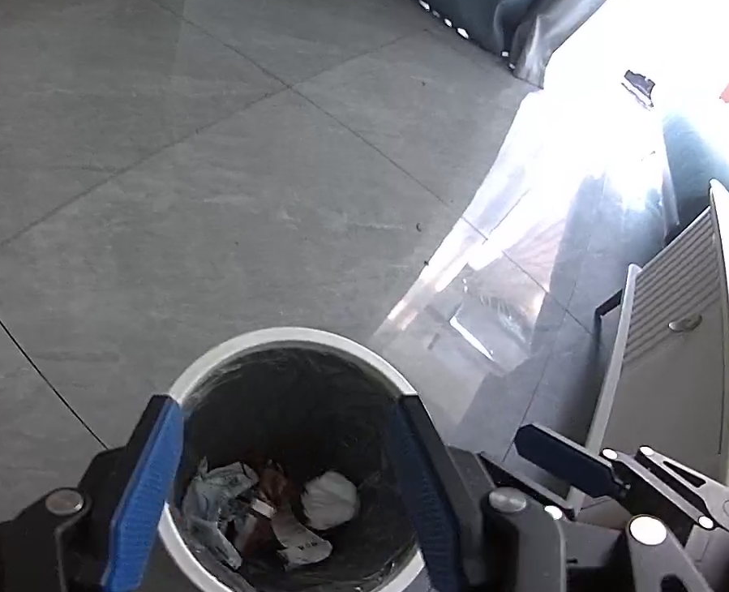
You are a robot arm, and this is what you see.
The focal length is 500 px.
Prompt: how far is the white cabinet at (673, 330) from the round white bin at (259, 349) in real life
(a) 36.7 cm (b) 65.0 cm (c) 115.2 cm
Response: (b)

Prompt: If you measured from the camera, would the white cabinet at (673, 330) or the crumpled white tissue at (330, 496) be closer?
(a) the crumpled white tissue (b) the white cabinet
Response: (a)

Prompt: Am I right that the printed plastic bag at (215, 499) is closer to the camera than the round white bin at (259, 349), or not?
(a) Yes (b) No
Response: (b)

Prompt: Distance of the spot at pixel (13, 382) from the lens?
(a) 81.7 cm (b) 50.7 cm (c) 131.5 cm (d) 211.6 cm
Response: (b)

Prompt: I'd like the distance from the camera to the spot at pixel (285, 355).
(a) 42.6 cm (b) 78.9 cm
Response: (a)

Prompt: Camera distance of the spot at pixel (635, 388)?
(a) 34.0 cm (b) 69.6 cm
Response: (b)

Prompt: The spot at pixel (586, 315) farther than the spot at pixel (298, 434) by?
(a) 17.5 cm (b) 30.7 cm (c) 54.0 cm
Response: (c)

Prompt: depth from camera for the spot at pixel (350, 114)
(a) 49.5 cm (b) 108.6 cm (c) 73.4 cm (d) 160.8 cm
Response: (b)

